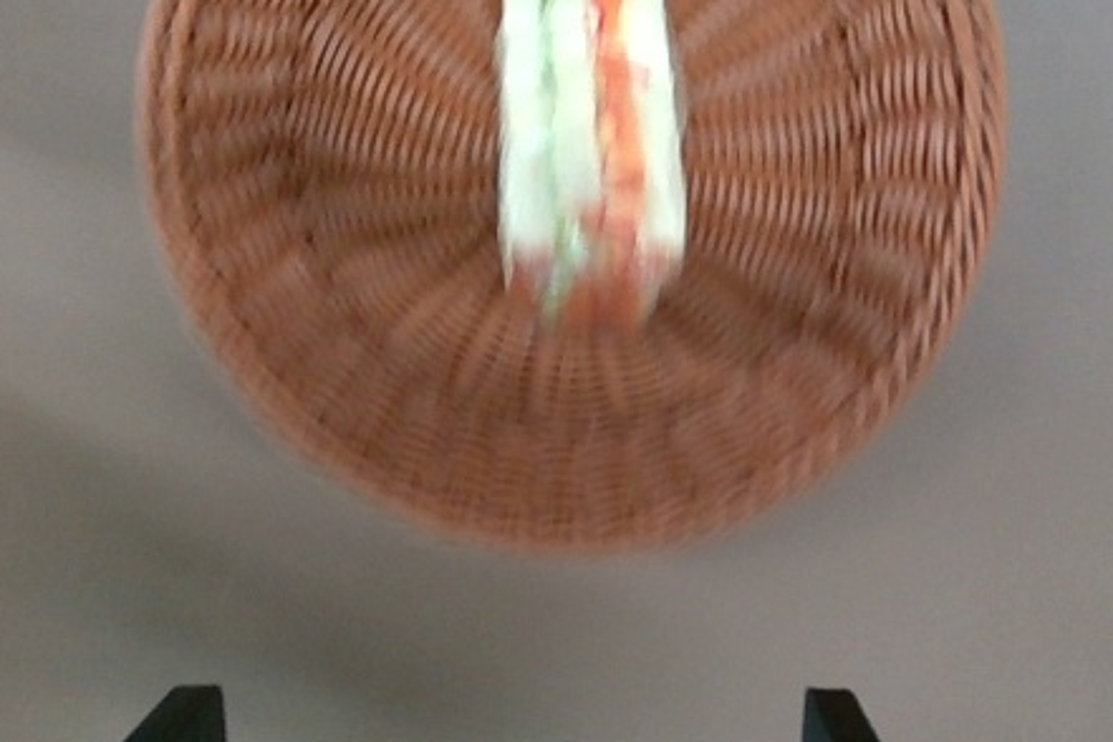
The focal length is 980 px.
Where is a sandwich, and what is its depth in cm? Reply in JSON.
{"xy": [589, 112], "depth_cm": 27.7}
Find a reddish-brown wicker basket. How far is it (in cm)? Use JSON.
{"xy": [286, 276], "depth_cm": 38.4}
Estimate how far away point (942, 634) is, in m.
0.448
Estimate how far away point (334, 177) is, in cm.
38.1
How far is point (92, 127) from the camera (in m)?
0.388
